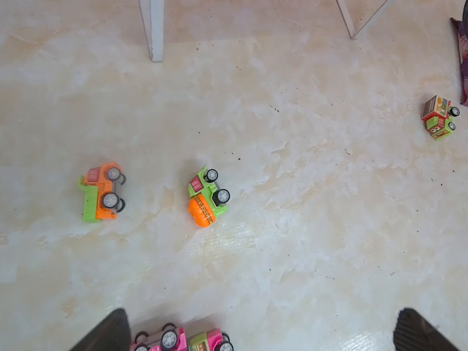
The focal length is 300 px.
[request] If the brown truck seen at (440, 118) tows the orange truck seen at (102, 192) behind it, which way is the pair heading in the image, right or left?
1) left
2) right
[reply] 2)
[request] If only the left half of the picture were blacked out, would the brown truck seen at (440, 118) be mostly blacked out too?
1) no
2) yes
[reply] 1)
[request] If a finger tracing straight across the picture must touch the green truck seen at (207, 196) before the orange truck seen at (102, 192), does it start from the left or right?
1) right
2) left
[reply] 1)
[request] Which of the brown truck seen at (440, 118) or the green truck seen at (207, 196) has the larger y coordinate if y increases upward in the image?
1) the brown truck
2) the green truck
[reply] 1)
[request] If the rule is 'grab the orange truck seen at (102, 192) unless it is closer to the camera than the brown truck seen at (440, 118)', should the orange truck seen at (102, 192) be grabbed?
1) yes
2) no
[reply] 2)
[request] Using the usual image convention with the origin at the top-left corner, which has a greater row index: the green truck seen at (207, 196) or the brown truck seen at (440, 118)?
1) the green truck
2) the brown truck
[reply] 1)
